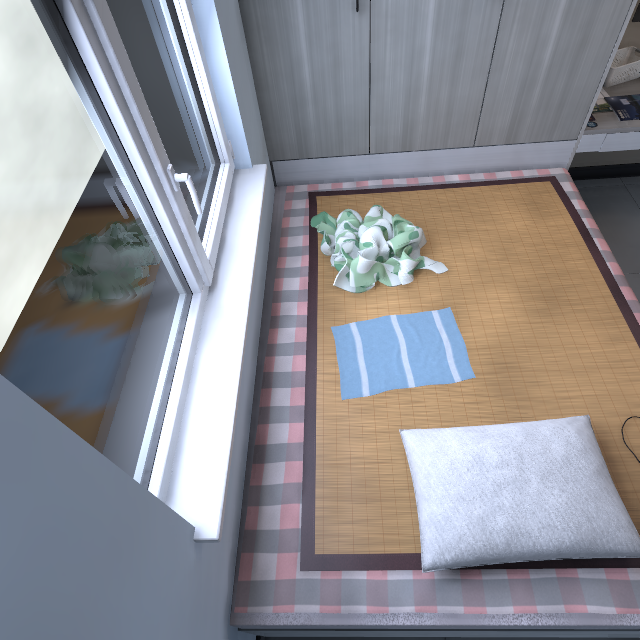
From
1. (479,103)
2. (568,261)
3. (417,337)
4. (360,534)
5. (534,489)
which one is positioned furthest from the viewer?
(479,103)

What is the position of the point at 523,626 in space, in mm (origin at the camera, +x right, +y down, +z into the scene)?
(558, 840, 1239)

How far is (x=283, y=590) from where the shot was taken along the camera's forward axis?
131.4cm

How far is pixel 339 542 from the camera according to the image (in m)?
1.373

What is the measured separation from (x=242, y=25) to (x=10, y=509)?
1.980 m

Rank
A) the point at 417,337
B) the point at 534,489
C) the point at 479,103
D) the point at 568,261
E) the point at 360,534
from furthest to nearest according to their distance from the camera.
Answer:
1. the point at 479,103
2. the point at 568,261
3. the point at 417,337
4. the point at 360,534
5. the point at 534,489

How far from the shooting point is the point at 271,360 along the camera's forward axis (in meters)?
1.797

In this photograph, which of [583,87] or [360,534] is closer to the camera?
[360,534]

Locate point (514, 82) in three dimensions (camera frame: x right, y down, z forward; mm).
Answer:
(877, -1071, 2037)

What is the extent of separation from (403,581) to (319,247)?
55.59 inches

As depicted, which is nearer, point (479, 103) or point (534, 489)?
point (534, 489)

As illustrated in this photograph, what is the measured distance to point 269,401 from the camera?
1688 mm

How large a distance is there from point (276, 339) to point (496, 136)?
4.924 feet

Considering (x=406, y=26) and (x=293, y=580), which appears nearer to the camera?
(x=293, y=580)

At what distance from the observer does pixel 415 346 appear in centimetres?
177.5

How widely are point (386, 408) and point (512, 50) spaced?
161.0cm

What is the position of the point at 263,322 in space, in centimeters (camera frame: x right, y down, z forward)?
(-24.0, 1.1, 192.0)

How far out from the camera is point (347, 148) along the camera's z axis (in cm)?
230.3

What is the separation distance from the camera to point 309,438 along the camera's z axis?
1.581 metres

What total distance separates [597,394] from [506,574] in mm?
711

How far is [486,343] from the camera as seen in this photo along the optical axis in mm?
1759

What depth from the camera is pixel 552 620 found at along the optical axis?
1.222 meters

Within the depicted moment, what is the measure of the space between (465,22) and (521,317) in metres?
1.226
